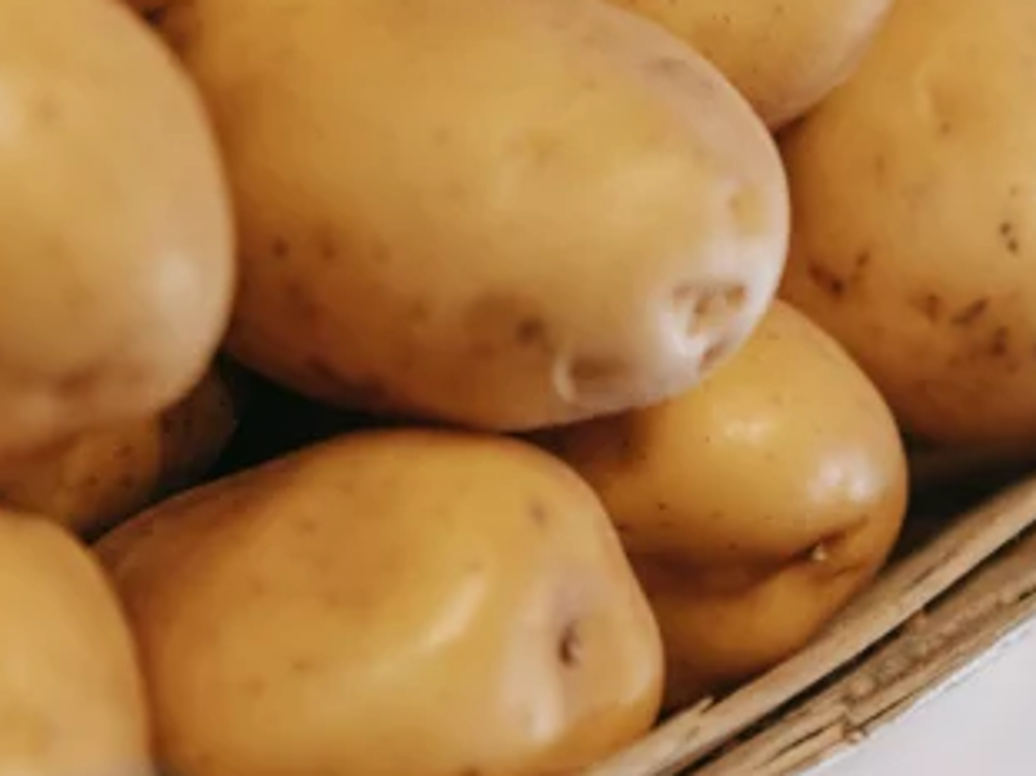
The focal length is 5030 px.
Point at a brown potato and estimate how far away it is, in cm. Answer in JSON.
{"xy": [474, 174], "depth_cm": 61.9}
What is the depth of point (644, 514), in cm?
65.1
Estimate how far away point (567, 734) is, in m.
0.615
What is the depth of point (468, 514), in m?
0.618
